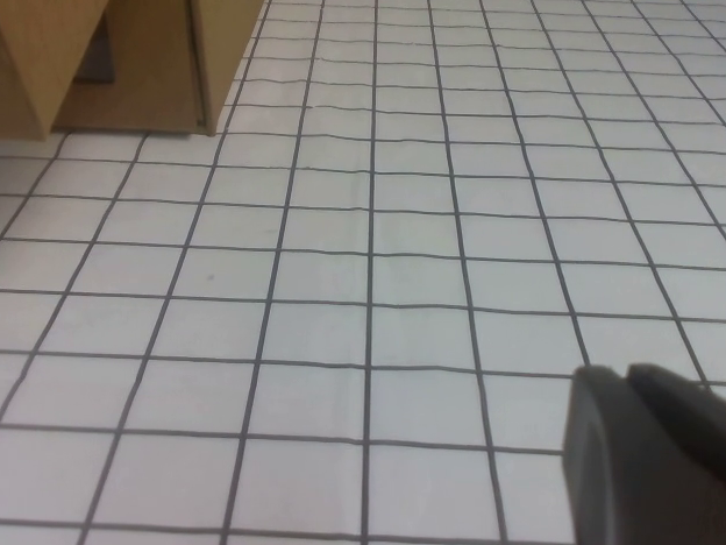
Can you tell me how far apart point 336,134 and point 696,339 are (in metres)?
0.25

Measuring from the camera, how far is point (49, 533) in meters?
0.24

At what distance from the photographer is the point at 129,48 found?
0.41 meters

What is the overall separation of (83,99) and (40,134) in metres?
0.21

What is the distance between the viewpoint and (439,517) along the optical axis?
24.7 centimetres

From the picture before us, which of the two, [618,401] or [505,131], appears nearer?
[618,401]

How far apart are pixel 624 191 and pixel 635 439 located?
369 millimetres

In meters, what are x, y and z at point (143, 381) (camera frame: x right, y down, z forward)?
(-0.091, 0.045, 0.292)

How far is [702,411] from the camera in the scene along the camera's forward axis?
0.284 ft

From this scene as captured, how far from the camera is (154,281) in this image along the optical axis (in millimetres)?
341

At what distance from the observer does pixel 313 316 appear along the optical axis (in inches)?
12.78

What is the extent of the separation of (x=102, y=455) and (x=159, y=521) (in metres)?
0.04

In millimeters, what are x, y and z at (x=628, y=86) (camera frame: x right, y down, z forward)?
(194, -136, 522)

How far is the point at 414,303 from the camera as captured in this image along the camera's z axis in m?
0.33

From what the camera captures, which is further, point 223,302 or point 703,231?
point 703,231

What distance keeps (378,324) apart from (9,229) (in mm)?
204

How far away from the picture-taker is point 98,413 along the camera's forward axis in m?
0.28

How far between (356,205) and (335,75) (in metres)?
0.17

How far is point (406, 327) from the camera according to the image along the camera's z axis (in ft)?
1.05

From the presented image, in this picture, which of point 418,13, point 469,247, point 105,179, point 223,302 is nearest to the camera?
point 223,302

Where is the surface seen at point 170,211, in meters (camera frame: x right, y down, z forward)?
(-0.106, -0.034, 0.387)

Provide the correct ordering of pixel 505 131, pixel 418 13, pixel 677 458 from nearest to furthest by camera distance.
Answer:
pixel 677 458 < pixel 505 131 < pixel 418 13
